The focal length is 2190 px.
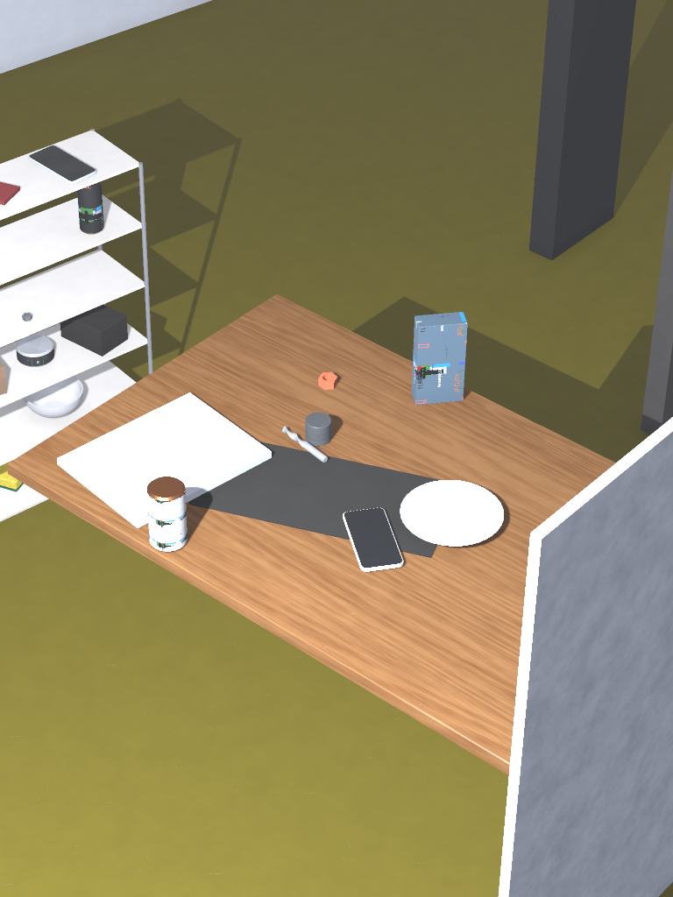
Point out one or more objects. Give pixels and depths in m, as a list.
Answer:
- nut [328,381]: 4.174 m
- tray [163,450]: 4.018 m

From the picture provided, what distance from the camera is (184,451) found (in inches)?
158.12

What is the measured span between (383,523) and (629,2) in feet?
7.554

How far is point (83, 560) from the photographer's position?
491.3cm

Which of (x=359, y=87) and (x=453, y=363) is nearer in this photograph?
(x=453, y=363)

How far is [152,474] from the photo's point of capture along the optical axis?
3.963 m

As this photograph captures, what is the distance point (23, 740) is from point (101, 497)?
0.791 metres

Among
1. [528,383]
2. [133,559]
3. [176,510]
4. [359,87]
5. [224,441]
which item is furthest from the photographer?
[359,87]

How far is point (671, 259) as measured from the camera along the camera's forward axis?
16.373 ft

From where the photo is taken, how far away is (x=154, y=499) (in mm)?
3731

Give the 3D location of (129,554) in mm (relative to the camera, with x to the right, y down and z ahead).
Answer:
(-466, 239, 4929)

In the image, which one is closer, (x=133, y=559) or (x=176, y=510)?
(x=176, y=510)

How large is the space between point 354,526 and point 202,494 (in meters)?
0.286

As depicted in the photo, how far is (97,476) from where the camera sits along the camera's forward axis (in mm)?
3955

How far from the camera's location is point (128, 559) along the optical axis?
4917 millimetres

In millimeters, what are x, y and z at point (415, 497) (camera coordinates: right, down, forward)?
(141, 88, 3904)

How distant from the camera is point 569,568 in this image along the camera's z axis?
3.213m

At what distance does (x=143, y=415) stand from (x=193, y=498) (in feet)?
0.819
